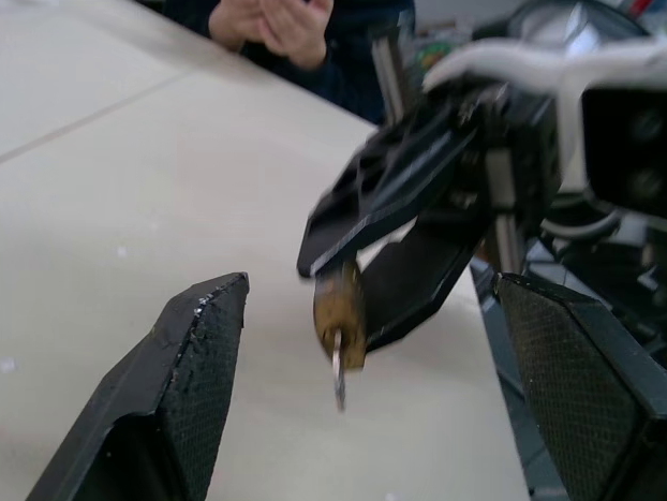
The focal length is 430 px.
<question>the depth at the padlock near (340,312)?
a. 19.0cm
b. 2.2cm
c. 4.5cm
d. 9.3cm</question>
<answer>d. 9.3cm</answer>
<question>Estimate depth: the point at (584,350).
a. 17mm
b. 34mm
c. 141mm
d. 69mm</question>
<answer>d. 69mm</answer>
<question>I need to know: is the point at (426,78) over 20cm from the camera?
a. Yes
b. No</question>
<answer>b. No</answer>
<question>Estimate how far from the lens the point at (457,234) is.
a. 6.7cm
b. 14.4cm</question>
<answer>b. 14.4cm</answer>
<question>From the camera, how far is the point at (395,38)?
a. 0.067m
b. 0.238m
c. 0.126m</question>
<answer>c. 0.126m</answer>
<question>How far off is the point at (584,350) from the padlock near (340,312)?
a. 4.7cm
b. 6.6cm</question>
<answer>a. 4.7cm</answer>
